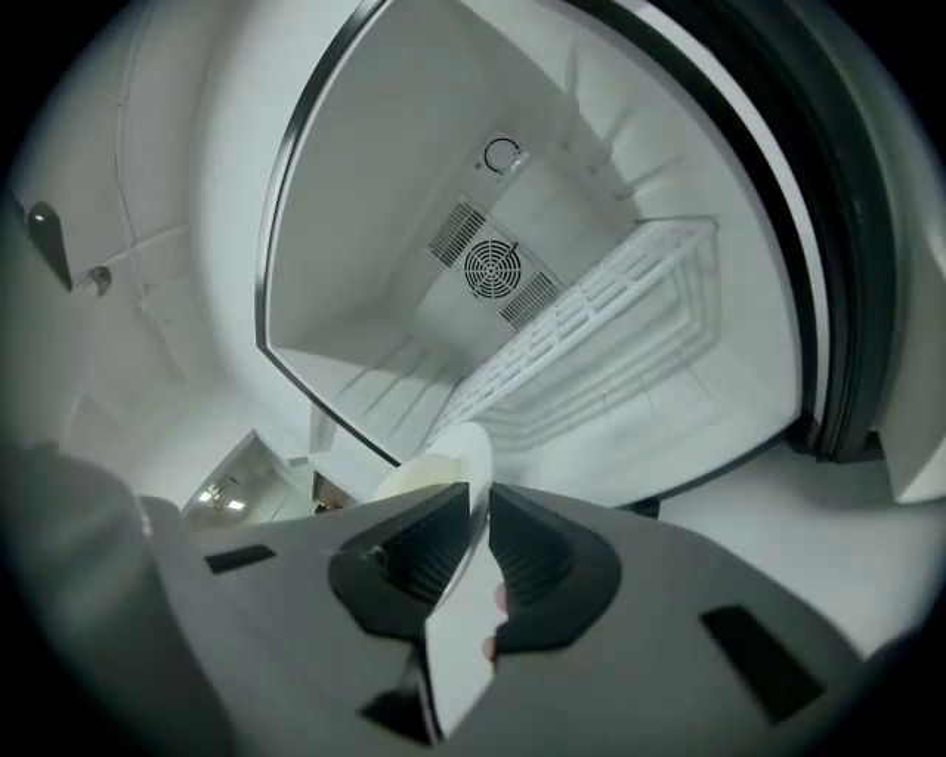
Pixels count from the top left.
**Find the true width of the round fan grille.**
The round fan grille: about 8.0 cm.

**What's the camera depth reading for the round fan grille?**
It's roughly 29.4 cm from the lens.

